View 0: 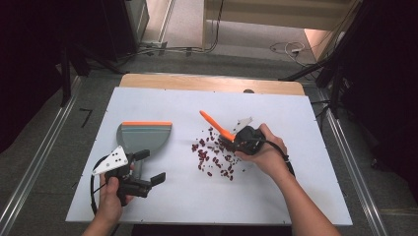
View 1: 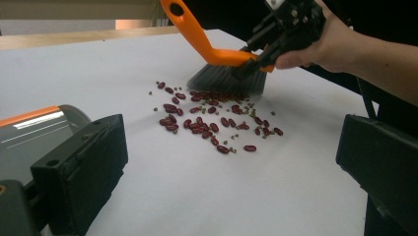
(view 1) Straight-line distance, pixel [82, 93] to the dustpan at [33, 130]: 0.083 metres.
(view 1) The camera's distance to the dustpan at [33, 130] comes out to 0.205 metres.
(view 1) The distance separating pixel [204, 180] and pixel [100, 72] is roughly 0.235 metres.
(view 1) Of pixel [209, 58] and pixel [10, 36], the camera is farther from pixel [10, 36].
